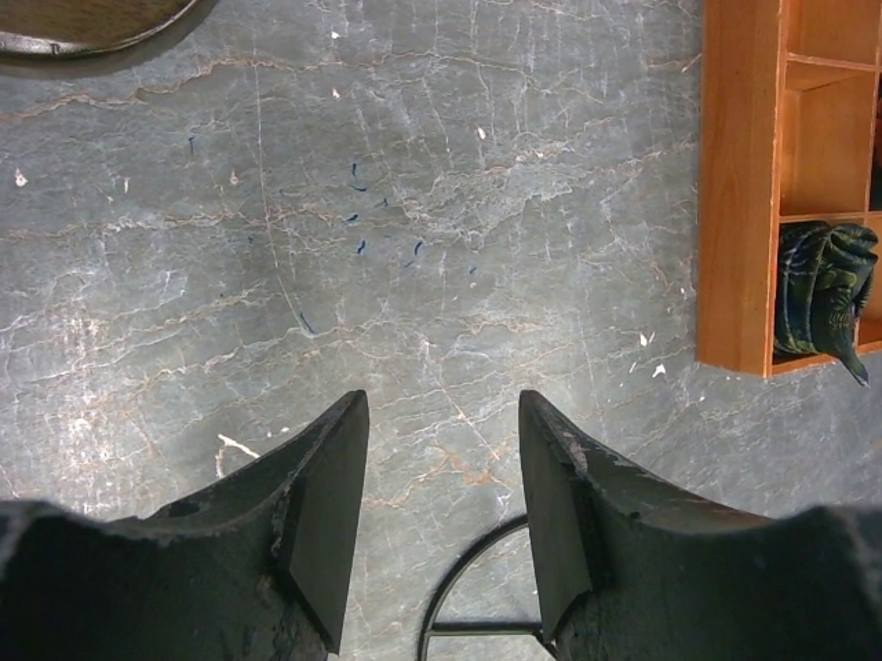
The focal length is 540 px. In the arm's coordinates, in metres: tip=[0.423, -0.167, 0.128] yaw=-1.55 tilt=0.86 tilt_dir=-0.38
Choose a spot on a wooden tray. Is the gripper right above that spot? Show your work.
Wooden tray: at (737, 181)
Where the gripper would land: (343, 348)
Error right in the image ≈ 0.221 m
Error up in the image ≈ 0.086 m
Image right, in the arm's axes = (cos(yaw), sin(yaw)) = (cos(-1.55), sin(-1.55)) = (0.021, -1.000)
Image up, in the arm's axes = (-sin(yaw), cos(yaw)) = (1.000, 0.021)
Move = error right * image right + error up * image up = 0.221 * (0.021, -1.000) + 0.086 * (1.000, 0.021) = (0.091, -0.219) m
New position = tip + move = (0.423, -0.167) + (0.091, -0.219) = (0.514, -0.386) m
Length of the move = sqrt(0.091^2 + (-0.219)^2) = 0.237 m
Lined up (within 0.02 m)? 0.237 >= 0.02, so no
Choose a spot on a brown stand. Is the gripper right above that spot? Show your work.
Brown stand: at (83, 21)
Where the gripper would land: (343, 348)
Error right in the image ≈ -0.092 m
Error up in the image ≈ 0.119 m
Image right, in the arm's axes = (cos(yaw), sin(yaw)) = (cos(-1.55), sin(-1.55)) = (0.021, -1.000)
Image up, in the arm's axes = (-sin(yaw), cos(yaw)) = (1.000, 0.021)
Move = error right * image right + error up * image up = -0.092 * (0.021, -1.000) + 0.119 * (1.000, 0.021) = (0.117, 0.094) m
New position = tip + move = (0.423, -0.167) + (0.117, 0.094) = (0.540, -0.073) m
Length of the move = sqrt(0.117^2 + 0.094^2) = 0.150 m
Lined up (within 0.02 m)? 0.150 >= 0.02, so no
